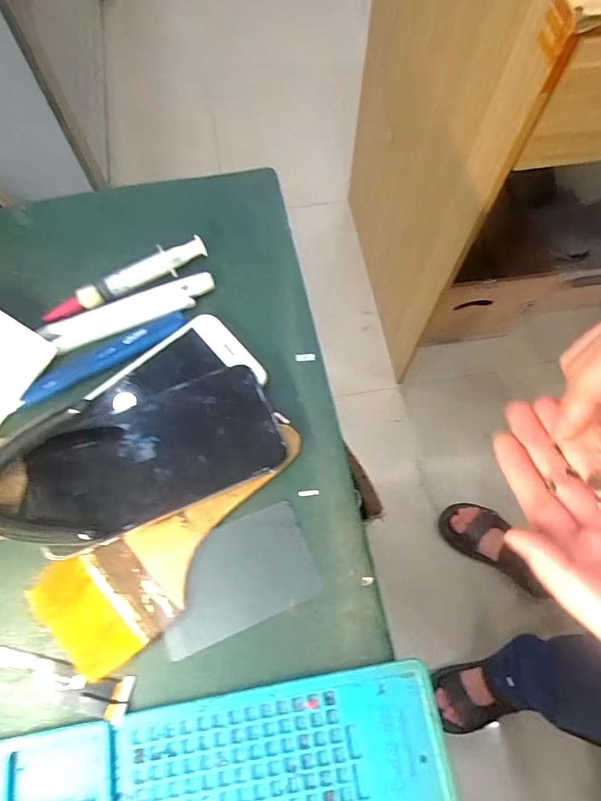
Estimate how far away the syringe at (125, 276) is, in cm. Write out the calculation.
Opposite edges: (42, 316), (206, 248)
True size across the line of sight ≈ 12.1 cm
Size in pixels = √((206 − 42)² + (316 − 248)²) = 178 px
Focal length ≈ 460 px
Depth = focal length × true size ÷ size in pixels = 460 × 12.1 ÷ 178 = 31.3 cm
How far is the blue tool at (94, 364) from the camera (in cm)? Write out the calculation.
Opposite edges: (22, 396), (187, 318)
True size across the line of sight ≈ 11.7 cm
Size in pixels = √((187 − 22)² + (396 − 318)²) = 183 px
Depth = focal length × true size ÷ size in pixels = 460 × 11.7 ÷ 183 = 29.4 cm
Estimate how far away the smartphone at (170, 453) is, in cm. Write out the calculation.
Opposite edges: (26, 512), (272, 410)
True size across the line of sight ≈ 15.6 cm
Size in pixels = √((272 − 26)² + (512 − 410)²) = 266 px
Depth = focal length × true size ÷ size in pixels = 460 × 15.6 ÷ 266 = 27.0 cm
